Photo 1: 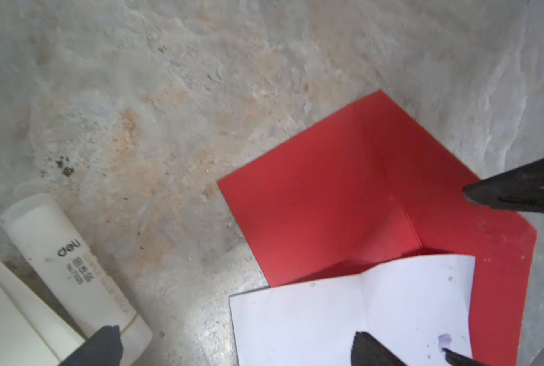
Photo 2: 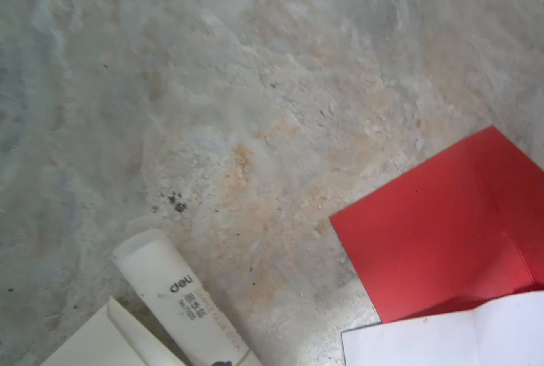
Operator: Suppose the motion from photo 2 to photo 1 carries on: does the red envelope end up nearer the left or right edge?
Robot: left
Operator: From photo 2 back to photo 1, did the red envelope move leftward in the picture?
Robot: yes
